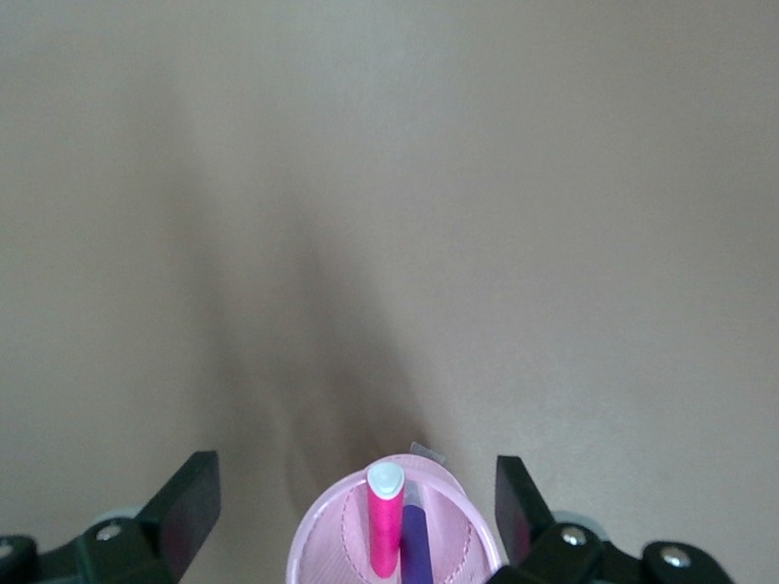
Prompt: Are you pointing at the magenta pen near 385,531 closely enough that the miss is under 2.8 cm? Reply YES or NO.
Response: NO

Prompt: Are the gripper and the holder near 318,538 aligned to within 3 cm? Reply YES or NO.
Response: NO

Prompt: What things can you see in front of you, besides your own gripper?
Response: I can see a pink cup-like container holding a bright pink pen-like item with a pale end and a dark purple-blue one, against a plain greyish-beige surface.

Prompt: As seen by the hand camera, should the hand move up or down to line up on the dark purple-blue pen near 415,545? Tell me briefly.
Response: Down, in its own frame.

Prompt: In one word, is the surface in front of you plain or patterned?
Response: Plain

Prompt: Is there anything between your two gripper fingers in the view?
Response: Yes, there is.

